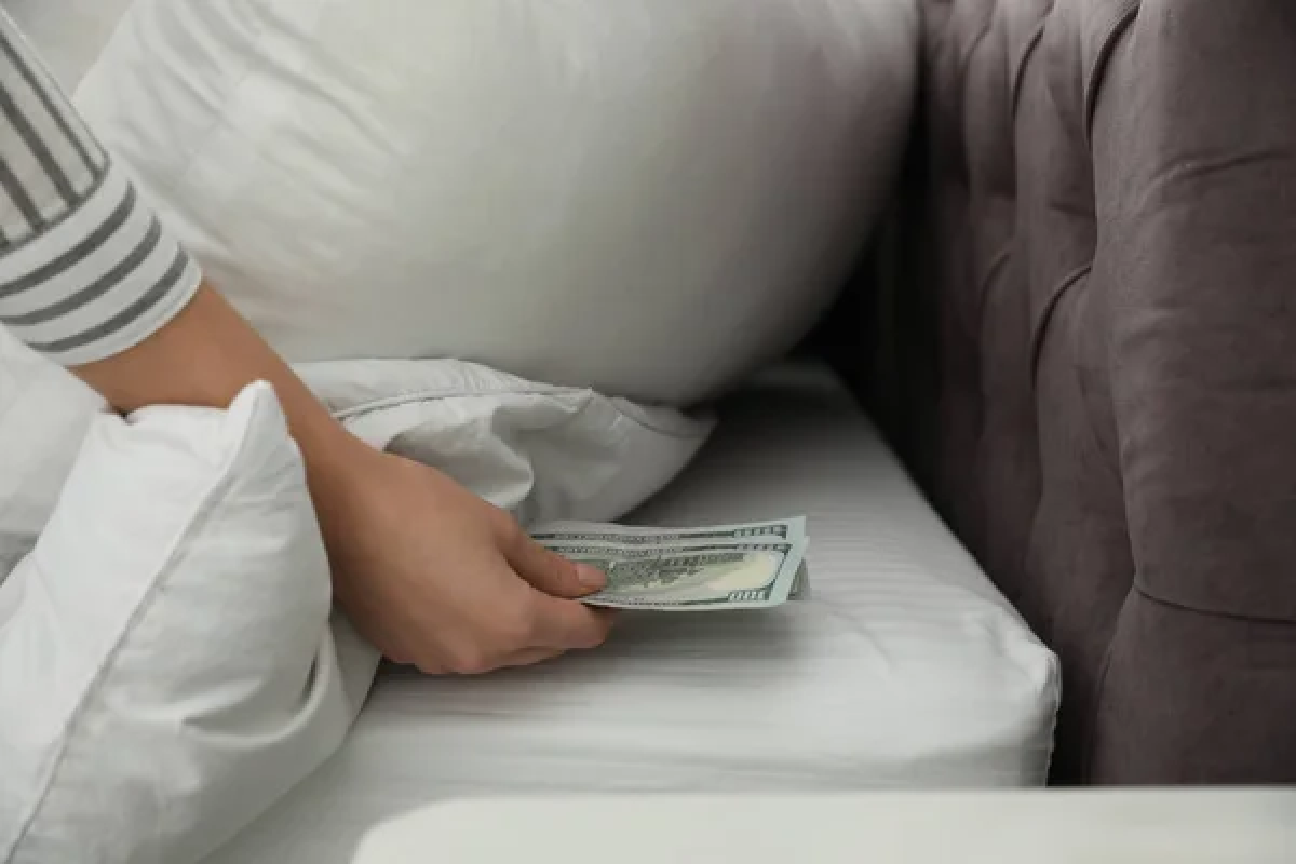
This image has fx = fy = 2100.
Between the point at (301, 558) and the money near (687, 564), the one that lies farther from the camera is the money near (687, 564).
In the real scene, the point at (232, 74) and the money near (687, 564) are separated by 31.6 centimeters, point to point.
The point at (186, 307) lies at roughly 89.1 centimeters from the camera.
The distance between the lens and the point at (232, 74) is 99.0 centimeters.
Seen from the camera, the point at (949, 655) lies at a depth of 96.0 centimeters.
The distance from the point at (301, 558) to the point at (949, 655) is 30.1 centimeters.
